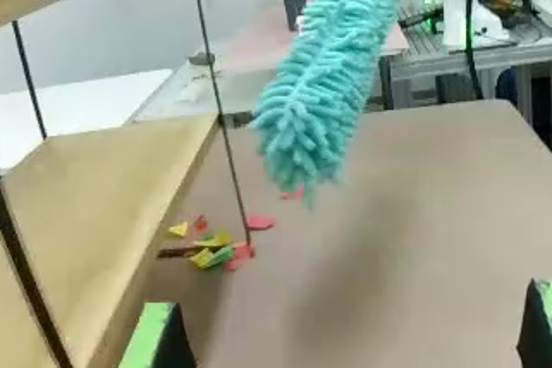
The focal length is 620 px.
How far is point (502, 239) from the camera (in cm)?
62.5
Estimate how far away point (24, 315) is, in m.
0.33
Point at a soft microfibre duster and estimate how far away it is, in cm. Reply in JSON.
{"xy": [310, 109], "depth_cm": 46.5}
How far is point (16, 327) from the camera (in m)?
0.31
